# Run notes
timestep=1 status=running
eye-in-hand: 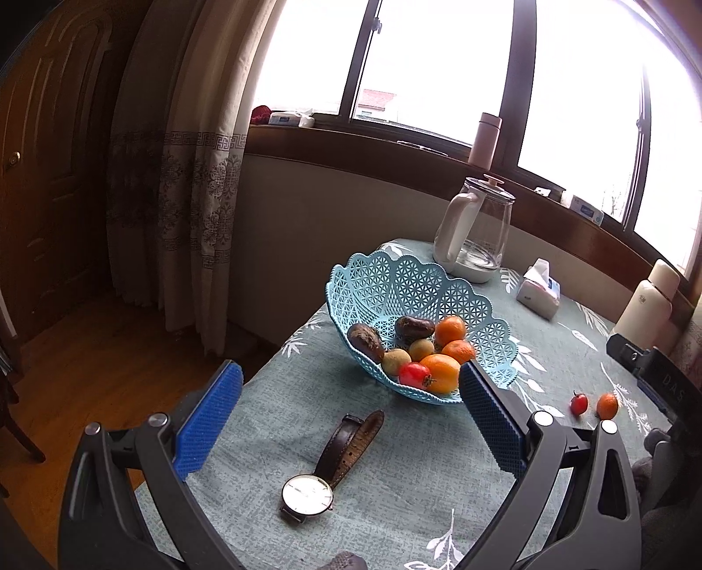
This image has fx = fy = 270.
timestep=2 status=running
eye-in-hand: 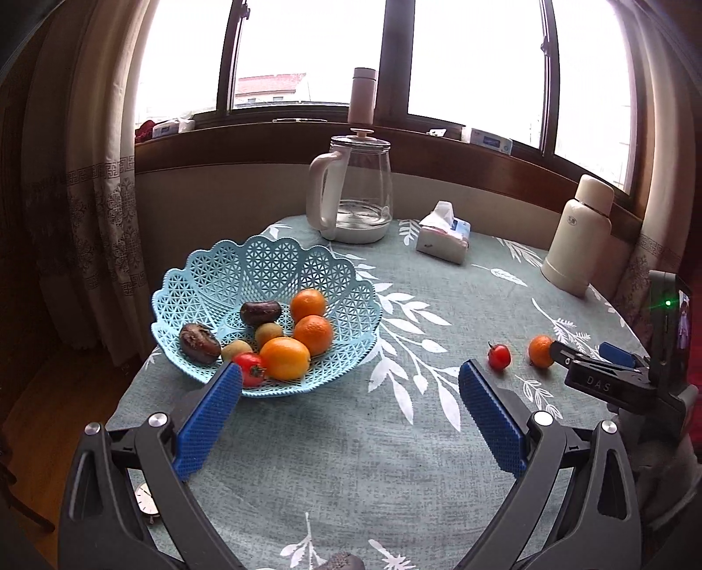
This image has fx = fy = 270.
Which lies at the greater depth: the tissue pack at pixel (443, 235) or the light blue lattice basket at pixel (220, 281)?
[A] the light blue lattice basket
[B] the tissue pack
B
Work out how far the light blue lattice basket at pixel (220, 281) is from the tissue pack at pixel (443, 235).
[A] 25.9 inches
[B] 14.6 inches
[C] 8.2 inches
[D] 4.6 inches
B
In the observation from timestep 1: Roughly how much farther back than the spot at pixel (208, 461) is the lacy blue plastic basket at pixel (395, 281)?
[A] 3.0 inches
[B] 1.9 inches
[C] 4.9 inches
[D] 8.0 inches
D
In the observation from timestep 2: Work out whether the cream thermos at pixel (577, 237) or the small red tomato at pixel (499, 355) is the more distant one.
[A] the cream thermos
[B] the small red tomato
A
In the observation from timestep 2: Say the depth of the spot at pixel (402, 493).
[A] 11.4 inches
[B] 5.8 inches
B
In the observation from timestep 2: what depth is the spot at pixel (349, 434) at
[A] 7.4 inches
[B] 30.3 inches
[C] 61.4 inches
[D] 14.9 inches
A
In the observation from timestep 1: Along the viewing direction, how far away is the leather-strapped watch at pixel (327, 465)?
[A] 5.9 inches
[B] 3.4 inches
A
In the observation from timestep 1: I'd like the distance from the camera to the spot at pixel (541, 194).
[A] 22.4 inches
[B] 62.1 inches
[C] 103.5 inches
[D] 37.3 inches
A
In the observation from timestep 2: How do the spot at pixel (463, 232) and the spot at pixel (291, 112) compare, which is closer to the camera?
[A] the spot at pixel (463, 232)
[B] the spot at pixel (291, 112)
A
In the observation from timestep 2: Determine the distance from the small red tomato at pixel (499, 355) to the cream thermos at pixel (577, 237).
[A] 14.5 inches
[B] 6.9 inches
A
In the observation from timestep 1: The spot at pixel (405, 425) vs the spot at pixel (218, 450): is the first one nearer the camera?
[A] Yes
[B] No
B
